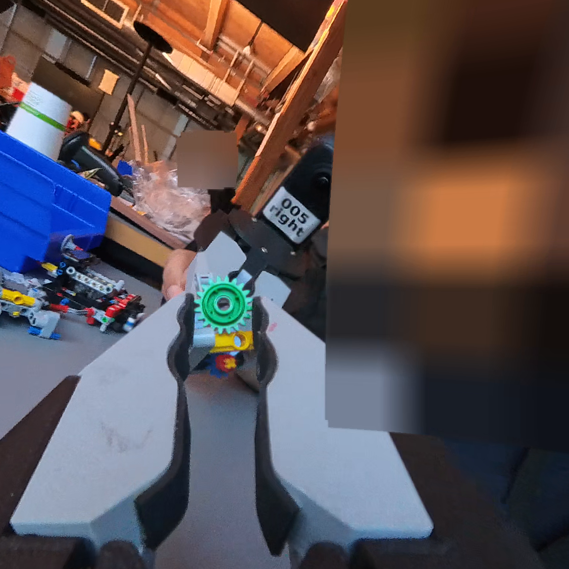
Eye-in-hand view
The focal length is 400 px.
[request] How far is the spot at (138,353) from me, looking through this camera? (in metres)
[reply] About 0.096m from the camera.
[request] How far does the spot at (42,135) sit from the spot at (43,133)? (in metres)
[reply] My estimate is 0.003m.
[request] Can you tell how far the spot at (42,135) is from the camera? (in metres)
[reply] It's about 0.597m away.
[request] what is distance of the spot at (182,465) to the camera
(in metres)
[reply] The depth is 0.069m.
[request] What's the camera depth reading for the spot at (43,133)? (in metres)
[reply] The spot at (43,133) sits about 0.598m away.
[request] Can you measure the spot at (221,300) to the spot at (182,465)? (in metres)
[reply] About 0.082m apart.
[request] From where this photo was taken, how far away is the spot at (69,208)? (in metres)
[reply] The camera is 0.536m from the spot at (69,208).
